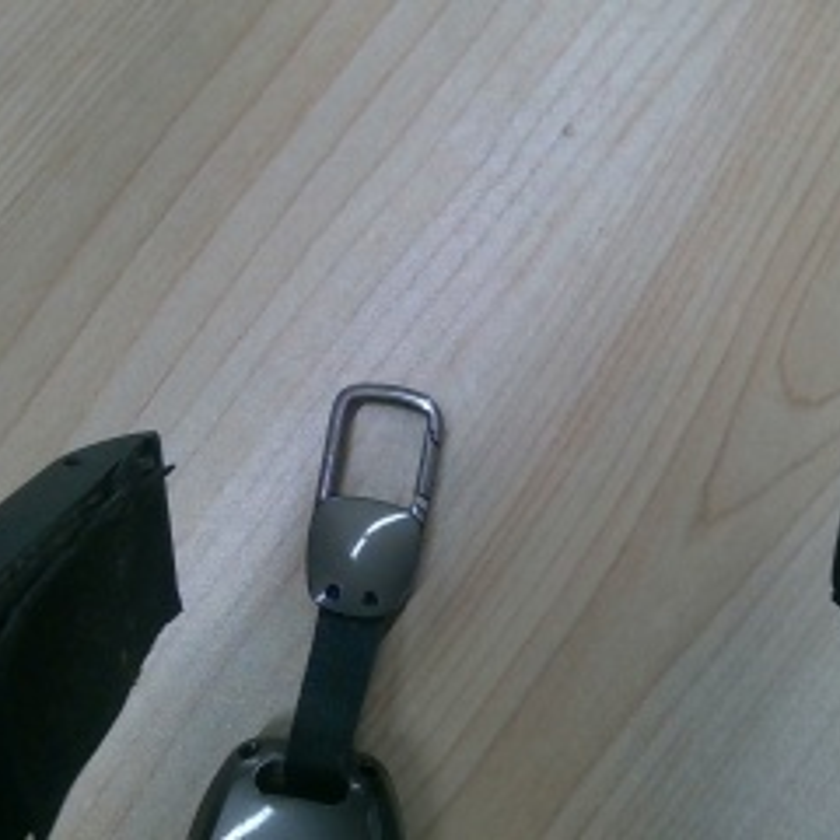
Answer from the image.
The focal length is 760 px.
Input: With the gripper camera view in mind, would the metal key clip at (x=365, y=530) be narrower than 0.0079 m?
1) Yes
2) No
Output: 2
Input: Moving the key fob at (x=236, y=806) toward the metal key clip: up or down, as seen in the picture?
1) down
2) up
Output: 2
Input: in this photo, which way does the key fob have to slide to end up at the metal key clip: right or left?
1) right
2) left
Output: 1
